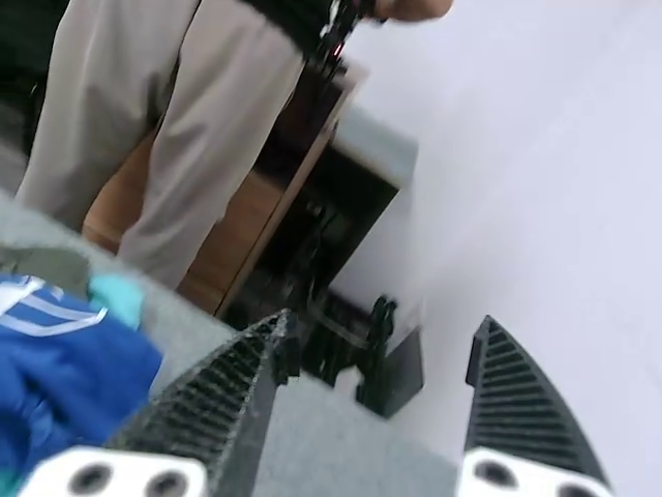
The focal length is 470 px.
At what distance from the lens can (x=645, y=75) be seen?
3.215ft

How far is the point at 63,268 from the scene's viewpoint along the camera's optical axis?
1.530 feet

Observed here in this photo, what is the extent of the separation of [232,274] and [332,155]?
0.426 m

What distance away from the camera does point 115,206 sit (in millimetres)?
1023

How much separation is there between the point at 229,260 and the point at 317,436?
2.587 ft

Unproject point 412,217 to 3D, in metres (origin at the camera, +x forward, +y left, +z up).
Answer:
(1.501, -0.276, 0.076)

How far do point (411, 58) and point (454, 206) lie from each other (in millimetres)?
454

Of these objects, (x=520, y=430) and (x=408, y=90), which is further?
(x=408, y=90)

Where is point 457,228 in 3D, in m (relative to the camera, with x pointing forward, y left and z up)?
(1.427, -0.400, 0.041)

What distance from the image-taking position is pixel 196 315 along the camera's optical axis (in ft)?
1.878

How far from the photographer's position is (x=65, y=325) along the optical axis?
0.371 meters

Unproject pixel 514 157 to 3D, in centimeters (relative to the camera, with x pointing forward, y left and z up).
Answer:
(130.8, -52.3, 23.2)

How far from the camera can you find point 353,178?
1.329 m

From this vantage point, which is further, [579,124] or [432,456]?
[579,124]

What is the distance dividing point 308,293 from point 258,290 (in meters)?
0.173

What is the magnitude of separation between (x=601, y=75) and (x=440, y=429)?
903 millimetres

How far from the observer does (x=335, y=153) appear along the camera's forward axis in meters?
1.294

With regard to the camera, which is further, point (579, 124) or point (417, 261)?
point (417, 261)

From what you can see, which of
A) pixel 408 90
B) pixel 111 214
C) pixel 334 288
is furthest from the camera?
pixel 334 288

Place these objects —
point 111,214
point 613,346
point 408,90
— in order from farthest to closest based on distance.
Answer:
point 408,90, point 111,214, point 613,346

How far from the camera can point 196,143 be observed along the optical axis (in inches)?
30.20

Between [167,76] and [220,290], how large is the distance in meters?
0.695

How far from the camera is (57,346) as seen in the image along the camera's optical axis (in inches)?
14.29
